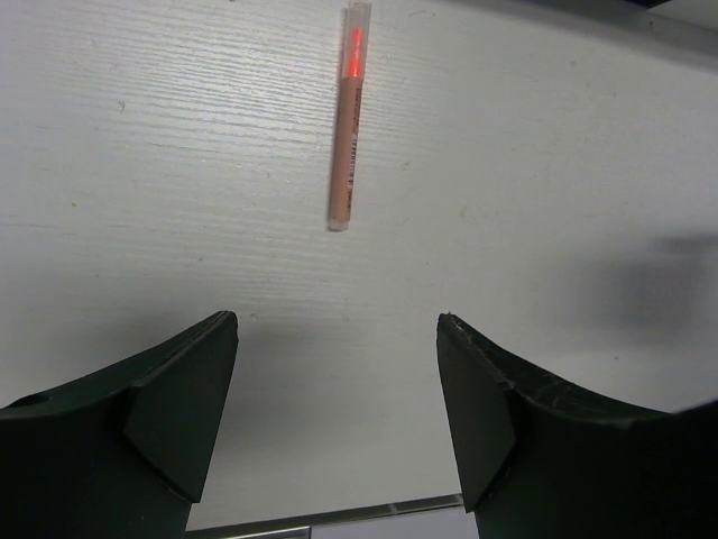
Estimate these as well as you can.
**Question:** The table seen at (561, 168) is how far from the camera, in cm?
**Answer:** approximately 29.5 centimetres

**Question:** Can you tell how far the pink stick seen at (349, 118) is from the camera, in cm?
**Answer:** approximately 23.6 centimetres

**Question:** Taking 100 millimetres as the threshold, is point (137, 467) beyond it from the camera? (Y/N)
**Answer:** N

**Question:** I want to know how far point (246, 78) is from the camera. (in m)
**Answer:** approximately 0.224 metres

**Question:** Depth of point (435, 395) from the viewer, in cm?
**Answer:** approximately 29.8 centimetres

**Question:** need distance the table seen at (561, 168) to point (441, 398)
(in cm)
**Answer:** approximately 17.5 centimetres

